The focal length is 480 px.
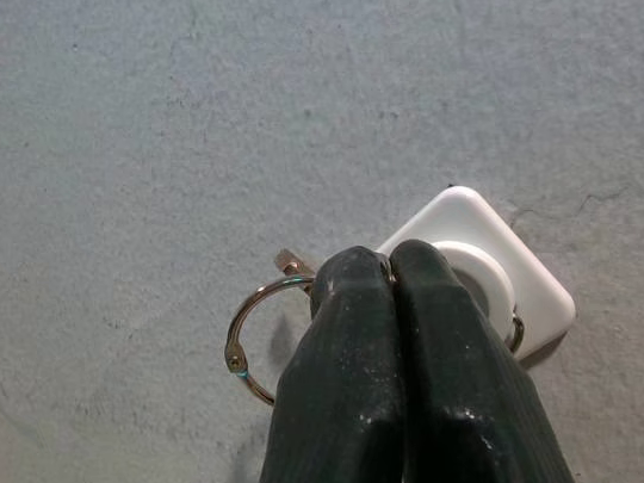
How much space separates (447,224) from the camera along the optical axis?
11.0 centimetres

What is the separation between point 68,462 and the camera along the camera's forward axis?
0.211 metres

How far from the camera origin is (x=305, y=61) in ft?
0.389

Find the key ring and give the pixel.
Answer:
(259, 340)

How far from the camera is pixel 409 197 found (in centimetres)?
11.6

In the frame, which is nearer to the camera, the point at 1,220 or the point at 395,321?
the point at 395,321

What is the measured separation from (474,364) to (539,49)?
2.68 inches

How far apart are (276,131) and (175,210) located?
46mm

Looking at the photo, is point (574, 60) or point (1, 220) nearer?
point (574, 60)

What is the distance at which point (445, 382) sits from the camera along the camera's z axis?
60 mm

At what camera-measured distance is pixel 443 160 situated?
0.359 ft

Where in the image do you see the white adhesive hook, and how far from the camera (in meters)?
(502, 274), 0.104 meters

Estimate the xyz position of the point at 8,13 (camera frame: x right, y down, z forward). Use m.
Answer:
(-0.107, -0.078, 0.169)

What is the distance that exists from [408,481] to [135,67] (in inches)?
5.38

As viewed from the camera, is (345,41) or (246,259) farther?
(246,259)

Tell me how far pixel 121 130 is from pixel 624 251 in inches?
5.72

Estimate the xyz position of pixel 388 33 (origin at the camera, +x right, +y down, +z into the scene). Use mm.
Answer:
(15, -47, 107)

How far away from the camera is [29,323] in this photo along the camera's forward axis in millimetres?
205

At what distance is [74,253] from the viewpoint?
18.2cm
